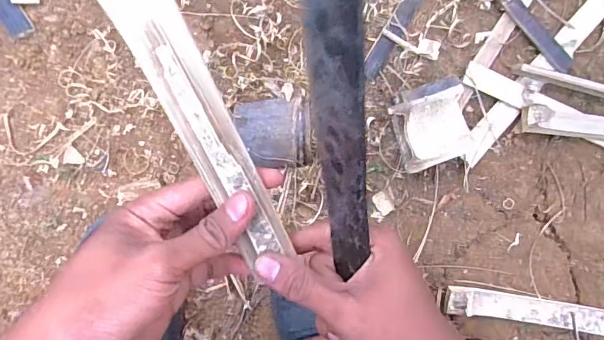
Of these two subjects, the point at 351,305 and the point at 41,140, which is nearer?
the point at 351,305

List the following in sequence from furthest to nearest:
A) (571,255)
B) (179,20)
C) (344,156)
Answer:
(571,255) → (344,156) → (179,20)

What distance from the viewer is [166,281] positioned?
23.2 cm

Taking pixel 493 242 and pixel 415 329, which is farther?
pixel 493 242

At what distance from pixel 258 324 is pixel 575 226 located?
40.6cm

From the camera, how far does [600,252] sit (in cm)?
51.5

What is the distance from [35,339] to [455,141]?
0.445 m

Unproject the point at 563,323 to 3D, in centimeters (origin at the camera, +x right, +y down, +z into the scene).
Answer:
(31.3, 18.3, 50.0)

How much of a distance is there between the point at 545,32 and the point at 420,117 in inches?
8.06

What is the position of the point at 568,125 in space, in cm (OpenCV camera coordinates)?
(32.8, -5.4, 50.0)

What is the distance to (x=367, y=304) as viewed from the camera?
256 mm

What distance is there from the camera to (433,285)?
52.1 centimetres

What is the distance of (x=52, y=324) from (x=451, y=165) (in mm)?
445

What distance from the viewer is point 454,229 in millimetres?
524

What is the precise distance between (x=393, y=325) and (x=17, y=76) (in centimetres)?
51.1

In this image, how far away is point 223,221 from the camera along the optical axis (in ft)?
0.843

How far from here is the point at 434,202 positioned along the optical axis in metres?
0.528

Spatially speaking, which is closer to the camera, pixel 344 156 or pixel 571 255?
pixel 344 156

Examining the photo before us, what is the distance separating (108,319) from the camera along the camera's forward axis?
21.7 centimetres

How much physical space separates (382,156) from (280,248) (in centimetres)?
28.8

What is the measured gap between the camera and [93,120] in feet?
1.745

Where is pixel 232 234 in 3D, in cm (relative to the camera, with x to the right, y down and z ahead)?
(-3.8, 3.6, 25.6)

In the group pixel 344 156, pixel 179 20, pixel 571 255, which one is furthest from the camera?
pixel 571 255
